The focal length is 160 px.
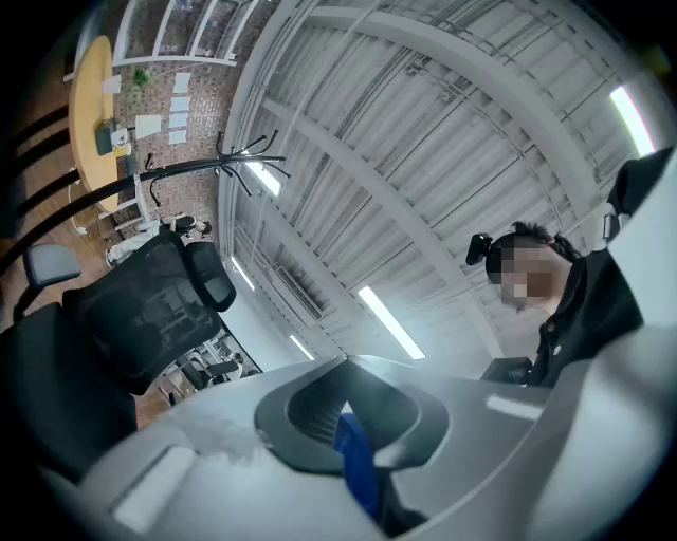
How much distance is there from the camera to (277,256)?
3.292 m

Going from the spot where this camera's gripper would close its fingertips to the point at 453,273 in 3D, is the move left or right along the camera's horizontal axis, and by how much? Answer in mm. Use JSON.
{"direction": "right", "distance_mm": 1102}

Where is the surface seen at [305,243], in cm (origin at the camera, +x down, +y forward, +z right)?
(-51.2, 273.2, -64.1)

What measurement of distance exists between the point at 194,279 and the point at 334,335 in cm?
332.4

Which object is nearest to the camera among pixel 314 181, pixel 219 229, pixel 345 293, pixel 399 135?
pixel 399 135

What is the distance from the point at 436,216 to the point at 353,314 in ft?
6.254

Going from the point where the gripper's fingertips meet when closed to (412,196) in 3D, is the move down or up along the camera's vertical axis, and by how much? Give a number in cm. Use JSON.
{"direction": "up", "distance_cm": 86.9}

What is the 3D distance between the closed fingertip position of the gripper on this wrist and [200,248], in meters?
0.770

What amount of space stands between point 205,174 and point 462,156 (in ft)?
12.925

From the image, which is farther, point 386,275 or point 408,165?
point 386,275

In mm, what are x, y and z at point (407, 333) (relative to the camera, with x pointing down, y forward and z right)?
(669, 1619, 724)

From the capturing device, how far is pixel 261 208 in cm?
257.4

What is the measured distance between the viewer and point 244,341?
137.13 inches

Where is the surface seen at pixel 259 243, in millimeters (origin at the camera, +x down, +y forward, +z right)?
(-668, 3386, -1877)

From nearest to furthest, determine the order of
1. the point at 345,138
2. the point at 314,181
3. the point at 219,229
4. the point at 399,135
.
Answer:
1. the point at 399,135
2. the point at 345,138
3. the point at 314,181
4. the point at 219,229

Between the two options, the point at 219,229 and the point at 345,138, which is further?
the point at 219,229

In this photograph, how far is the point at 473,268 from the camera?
4.768 ft

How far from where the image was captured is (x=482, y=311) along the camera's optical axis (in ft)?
4.522

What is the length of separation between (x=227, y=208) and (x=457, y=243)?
166.90 inches

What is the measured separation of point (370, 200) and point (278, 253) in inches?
88.02

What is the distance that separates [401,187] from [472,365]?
9.129 feet

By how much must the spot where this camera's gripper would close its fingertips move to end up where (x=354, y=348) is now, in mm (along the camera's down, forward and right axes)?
(1610, 3193, 280)

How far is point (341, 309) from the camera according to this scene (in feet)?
8.561

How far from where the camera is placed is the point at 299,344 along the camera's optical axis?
3624 mm

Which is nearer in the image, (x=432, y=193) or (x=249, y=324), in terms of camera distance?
(x=432, y=193)

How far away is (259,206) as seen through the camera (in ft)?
8.669

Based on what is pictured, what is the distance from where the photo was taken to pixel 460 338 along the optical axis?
1.859 m
